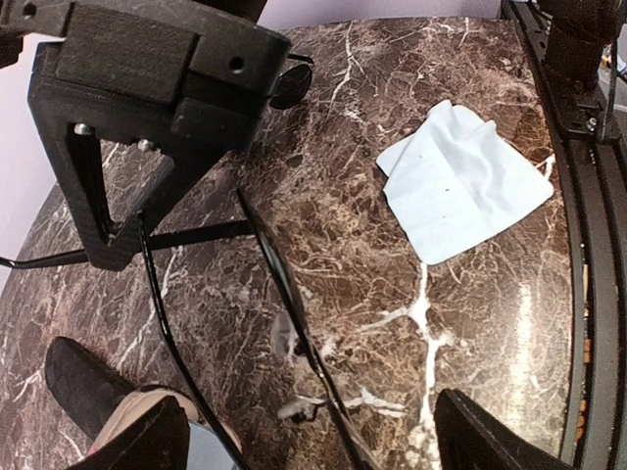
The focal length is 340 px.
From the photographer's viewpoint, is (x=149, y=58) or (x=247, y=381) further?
(x=247, y=381)

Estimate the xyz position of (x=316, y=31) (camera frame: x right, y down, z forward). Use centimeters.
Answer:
(1.7, -30.4, 43.7)

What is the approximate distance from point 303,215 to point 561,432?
254 mm

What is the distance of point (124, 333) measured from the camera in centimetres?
27.6

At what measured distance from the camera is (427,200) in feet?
0.818

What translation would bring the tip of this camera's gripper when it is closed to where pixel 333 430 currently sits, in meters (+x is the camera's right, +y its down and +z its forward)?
(0.016, 0.071, 0.099)

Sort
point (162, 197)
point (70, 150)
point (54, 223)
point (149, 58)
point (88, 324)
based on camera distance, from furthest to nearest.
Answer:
point (54, 223)
point (88, 324)
point (162, 197)
point (70, 150)
point (149, 58)

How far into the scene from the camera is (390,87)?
32.8 centimetres

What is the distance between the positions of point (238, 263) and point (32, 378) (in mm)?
308

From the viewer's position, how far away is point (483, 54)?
319 millimetres

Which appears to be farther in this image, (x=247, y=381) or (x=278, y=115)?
(x=278, y=115)

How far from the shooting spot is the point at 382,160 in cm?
28.2

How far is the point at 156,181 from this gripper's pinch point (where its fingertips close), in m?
0.089

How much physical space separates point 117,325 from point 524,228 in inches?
14.34

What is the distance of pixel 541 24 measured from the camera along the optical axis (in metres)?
0.321

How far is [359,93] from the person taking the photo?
337 mm

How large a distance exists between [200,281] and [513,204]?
0.867 feet

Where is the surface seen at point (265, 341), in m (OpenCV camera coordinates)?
(-0.029, 0.076, 0.235)

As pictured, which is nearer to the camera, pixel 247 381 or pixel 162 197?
pixel 162 197

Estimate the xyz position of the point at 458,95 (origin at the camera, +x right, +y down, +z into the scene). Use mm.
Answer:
(156, -143, 296)

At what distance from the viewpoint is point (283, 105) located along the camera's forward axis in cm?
34.6

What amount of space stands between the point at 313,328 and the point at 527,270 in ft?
0.519

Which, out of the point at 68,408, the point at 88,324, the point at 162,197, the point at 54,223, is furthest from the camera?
the point at 54,223

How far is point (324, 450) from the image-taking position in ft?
0.609

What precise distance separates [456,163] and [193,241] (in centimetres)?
21.5

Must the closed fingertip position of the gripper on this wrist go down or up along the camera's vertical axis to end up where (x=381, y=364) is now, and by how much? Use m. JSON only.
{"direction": "down", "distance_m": 0.029}

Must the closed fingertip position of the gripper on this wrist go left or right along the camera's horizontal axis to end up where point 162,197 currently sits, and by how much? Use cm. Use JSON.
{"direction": "left", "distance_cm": 5.0}
